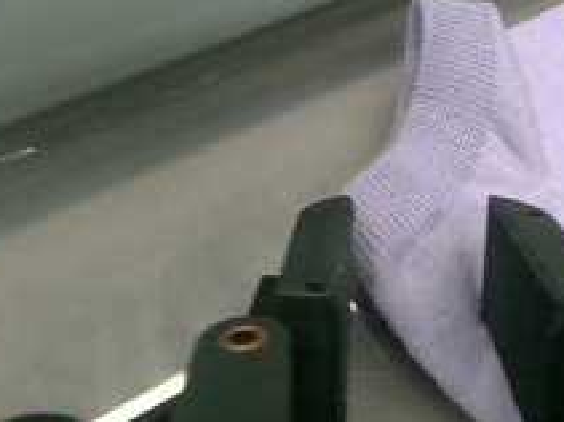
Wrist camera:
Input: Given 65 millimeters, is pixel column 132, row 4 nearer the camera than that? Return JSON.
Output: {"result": false}
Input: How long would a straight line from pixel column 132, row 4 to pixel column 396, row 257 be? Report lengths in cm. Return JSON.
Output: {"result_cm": 7.3}
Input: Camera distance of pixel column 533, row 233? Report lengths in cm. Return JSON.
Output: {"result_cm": 7.8}
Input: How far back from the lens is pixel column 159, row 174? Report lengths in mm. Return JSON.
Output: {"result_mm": 132}
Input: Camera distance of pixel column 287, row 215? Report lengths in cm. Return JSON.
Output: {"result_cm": 12.7}
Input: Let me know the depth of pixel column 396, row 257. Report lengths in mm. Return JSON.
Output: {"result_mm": 102}
